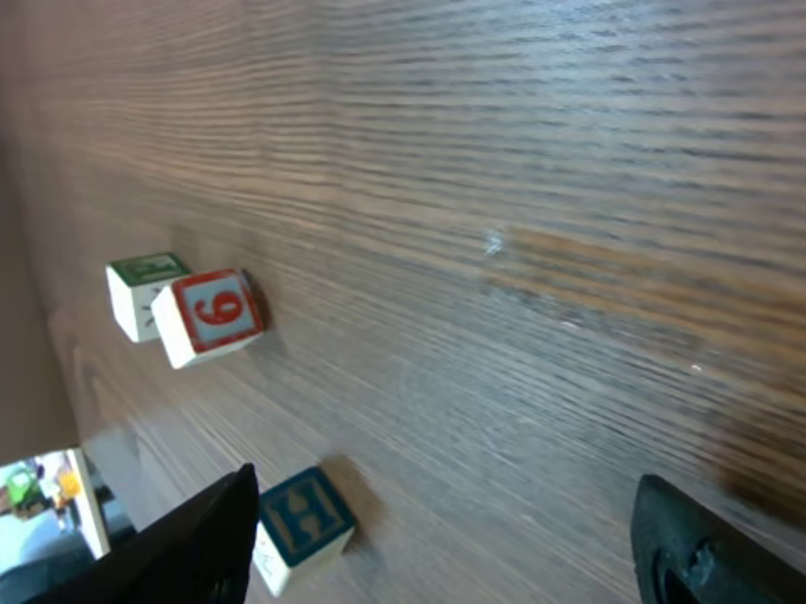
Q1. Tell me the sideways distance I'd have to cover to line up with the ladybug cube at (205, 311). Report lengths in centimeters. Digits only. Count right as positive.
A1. -9.1

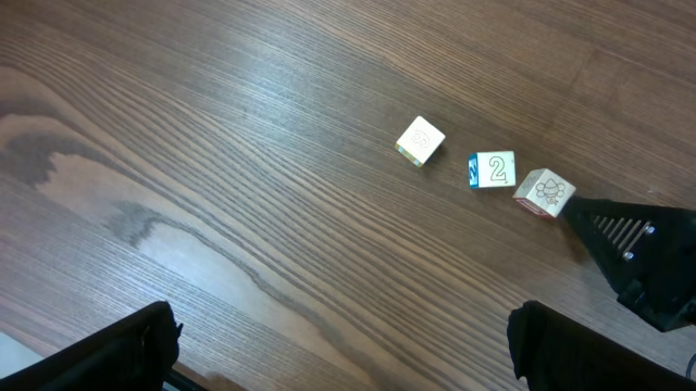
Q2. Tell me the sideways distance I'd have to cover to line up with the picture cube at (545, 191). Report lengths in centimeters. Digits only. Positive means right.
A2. 16.1

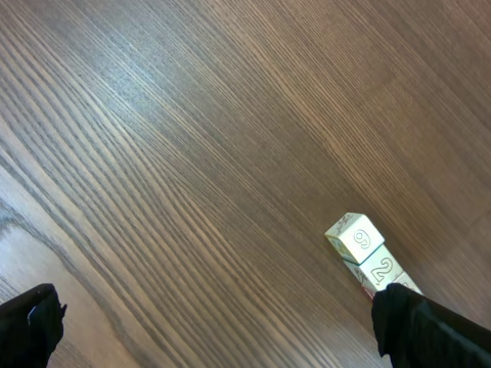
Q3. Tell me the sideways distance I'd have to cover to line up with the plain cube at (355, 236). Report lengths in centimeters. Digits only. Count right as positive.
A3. 10.9

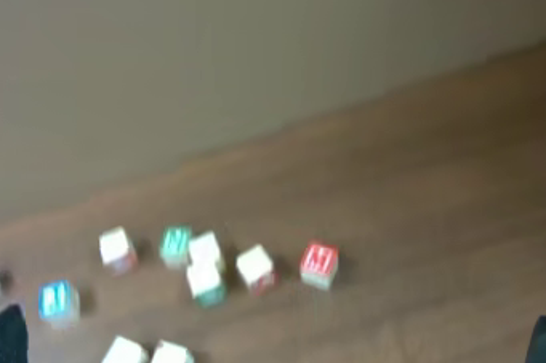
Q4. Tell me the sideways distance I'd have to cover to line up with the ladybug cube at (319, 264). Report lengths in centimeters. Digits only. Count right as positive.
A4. 4.0

